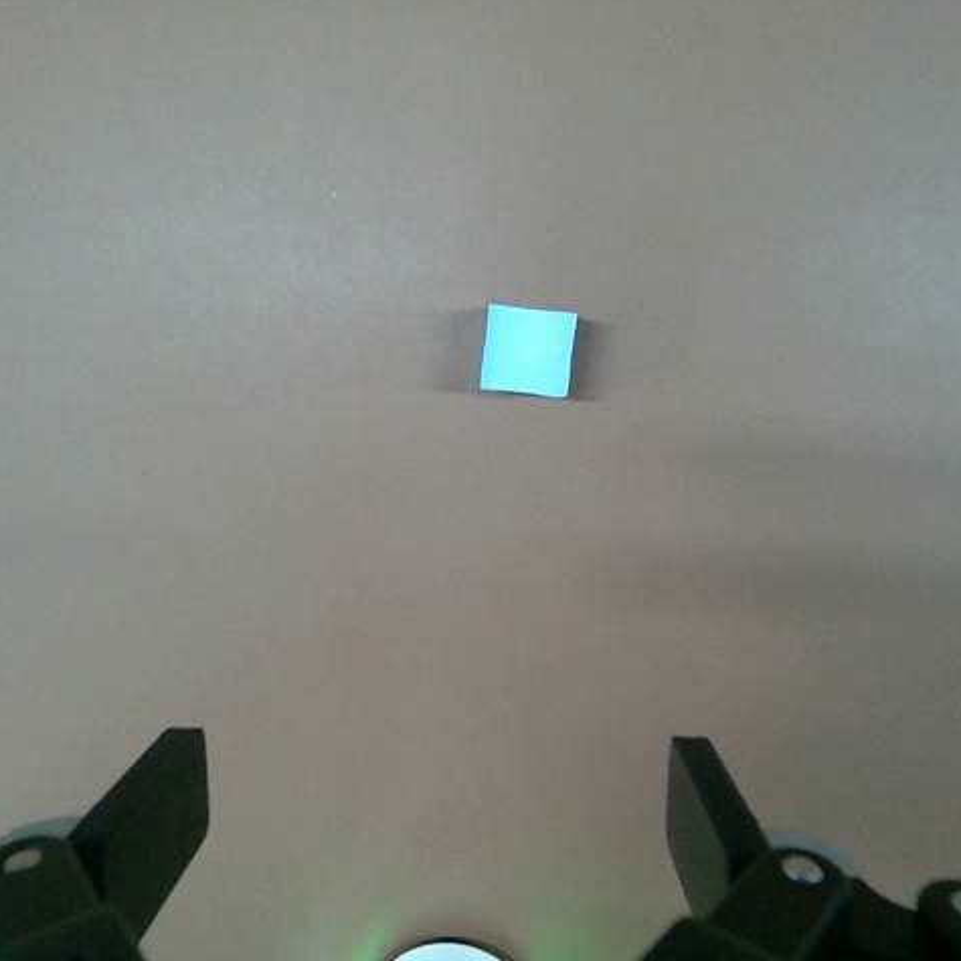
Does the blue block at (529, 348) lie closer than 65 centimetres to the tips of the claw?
yep
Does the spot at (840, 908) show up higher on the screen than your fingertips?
nope
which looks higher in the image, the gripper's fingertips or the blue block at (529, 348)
the blue block at (529, 348)
